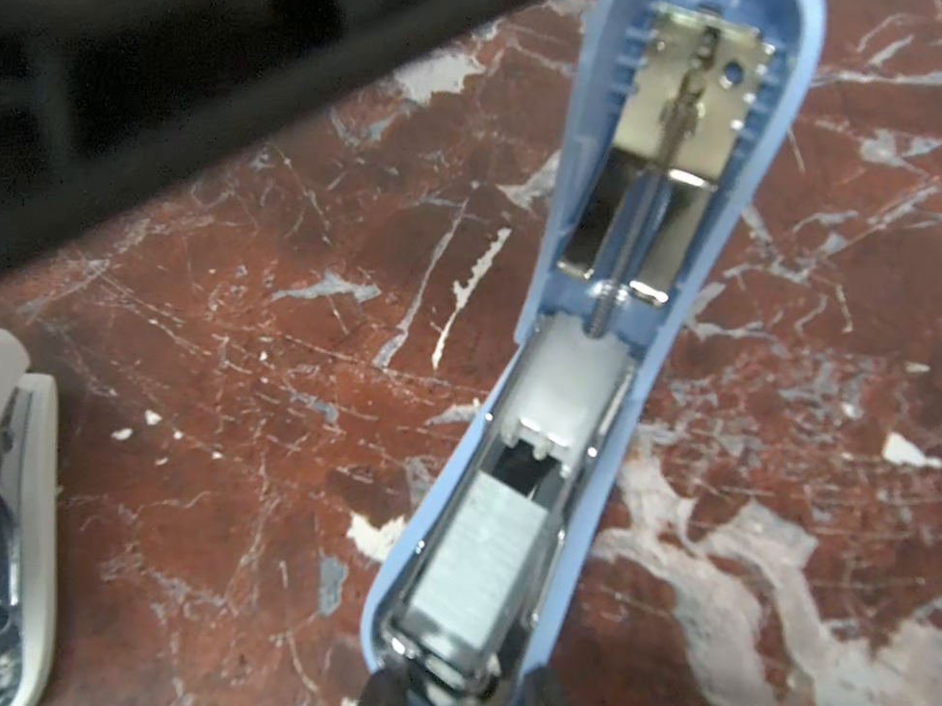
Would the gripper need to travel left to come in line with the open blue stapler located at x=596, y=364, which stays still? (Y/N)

N.

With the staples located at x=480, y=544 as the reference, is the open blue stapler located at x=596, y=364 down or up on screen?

Up.

